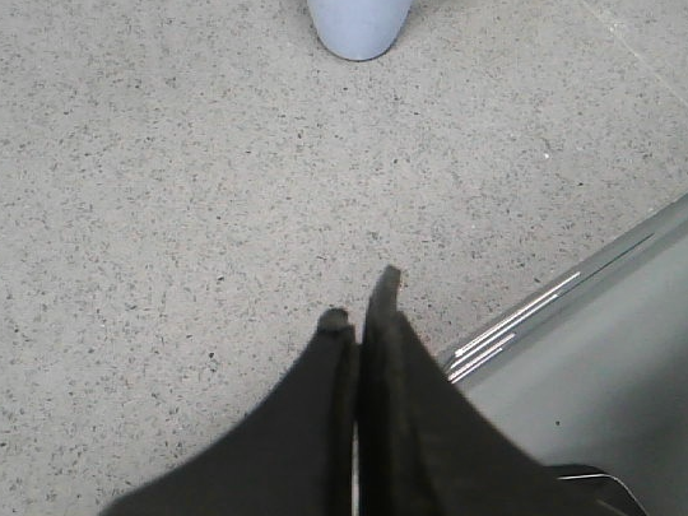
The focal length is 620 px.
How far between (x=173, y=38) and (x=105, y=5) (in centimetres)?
5.5

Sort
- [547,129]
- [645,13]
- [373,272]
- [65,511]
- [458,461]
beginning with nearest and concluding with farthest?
1. [458,461]
2. [65,511]
3. [373,272]
4. [547,129]
5. [645,13]

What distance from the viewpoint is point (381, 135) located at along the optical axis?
1.276ft

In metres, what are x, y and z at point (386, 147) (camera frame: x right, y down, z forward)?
(0.027, -0.069, 0.386)

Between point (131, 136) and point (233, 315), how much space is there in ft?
0.434

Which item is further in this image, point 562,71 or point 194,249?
point 562,71

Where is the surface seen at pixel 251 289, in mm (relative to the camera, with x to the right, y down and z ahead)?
(-51, 17, 348)

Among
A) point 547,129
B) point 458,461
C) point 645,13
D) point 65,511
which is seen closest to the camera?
point 458,461

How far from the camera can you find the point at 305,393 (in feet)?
0.290

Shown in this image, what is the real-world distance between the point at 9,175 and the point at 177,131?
0.097m

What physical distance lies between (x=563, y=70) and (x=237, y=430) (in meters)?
0.400

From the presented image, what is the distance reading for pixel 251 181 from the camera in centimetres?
37.4

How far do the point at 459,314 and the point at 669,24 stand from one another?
0.900ft

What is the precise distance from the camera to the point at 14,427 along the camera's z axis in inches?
12.53

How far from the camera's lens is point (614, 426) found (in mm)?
972

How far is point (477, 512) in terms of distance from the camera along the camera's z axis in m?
0.061

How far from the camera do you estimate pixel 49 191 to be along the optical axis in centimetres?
36.8

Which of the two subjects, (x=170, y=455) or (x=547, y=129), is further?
(x=547, y=129)

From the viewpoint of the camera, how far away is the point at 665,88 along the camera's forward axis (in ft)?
1.344

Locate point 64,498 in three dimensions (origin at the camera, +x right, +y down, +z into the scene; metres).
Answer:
(-0.129, 0.111, 0.307)

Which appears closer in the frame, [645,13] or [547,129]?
[547,129]

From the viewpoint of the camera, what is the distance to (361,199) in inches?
14.62

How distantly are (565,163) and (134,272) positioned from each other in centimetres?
26.4
